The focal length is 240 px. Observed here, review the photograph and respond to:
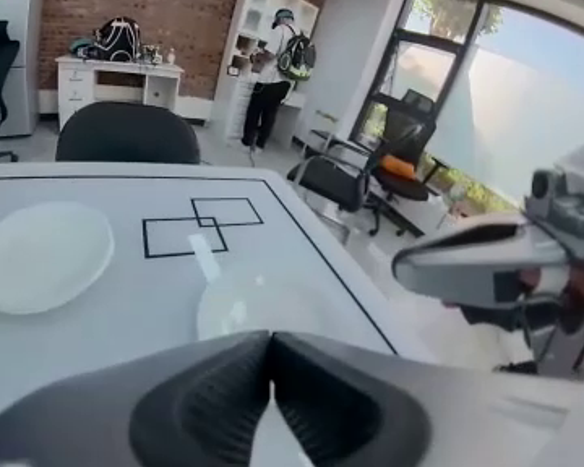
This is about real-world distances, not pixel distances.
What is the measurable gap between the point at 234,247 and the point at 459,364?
1716 mm

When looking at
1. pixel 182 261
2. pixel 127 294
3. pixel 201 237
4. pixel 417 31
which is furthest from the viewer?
pixel 417 31

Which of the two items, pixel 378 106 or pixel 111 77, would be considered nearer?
pixel 111 77

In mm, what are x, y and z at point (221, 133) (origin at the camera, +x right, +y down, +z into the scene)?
(-817, -1169, 2634)

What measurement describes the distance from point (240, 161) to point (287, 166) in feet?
1.870

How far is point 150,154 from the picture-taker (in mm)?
637

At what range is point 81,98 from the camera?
1542 millimetres

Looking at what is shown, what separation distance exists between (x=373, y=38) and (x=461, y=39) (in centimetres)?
96.1

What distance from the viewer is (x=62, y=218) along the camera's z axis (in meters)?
0.214

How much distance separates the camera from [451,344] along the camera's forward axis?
4.658ft

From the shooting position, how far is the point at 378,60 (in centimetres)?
245.7

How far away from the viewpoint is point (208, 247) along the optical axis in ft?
0.916

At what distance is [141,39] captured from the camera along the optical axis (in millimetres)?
1842

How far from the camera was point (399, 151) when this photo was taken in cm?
204.1

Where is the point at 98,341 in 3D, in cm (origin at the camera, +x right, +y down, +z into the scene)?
(-15.2, 9.1, 15.4)

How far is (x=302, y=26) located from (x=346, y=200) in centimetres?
260.1

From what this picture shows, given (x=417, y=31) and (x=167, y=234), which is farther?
(x=417, y=31)

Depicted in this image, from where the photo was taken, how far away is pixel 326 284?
0.301 m

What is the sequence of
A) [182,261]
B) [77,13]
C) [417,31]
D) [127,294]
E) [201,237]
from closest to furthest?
[127,294]
[182,261]
[201,237]
[77,13]
[417,31]

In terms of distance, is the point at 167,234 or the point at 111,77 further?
the point at 111,77

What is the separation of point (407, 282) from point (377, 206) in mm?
2267

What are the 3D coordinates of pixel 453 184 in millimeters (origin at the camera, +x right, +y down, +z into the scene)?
(1694, -485, 2308)

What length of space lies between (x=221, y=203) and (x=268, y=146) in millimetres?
2845
